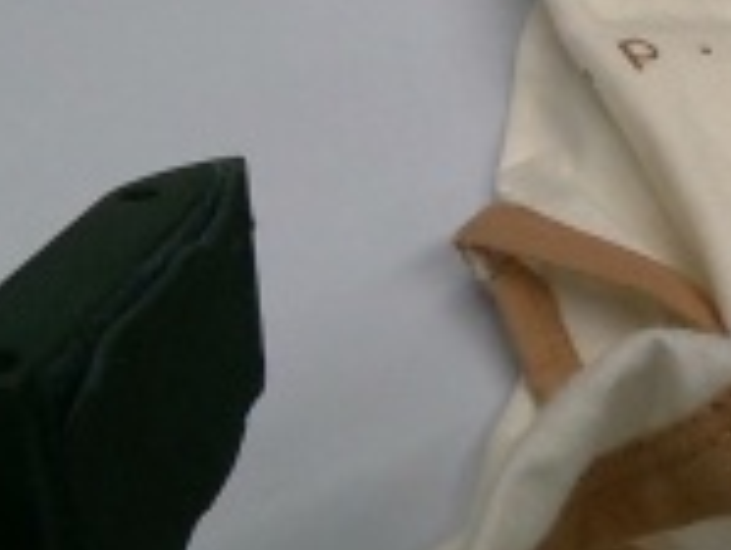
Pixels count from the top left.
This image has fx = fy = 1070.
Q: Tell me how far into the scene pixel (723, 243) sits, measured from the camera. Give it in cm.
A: 18.3cm
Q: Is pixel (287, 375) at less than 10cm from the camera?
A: no
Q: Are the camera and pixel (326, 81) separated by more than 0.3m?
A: no
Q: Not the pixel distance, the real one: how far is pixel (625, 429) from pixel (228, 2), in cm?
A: 16.1cm
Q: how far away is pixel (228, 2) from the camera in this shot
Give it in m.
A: 0.236m
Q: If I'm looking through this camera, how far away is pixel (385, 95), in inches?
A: 8.9in
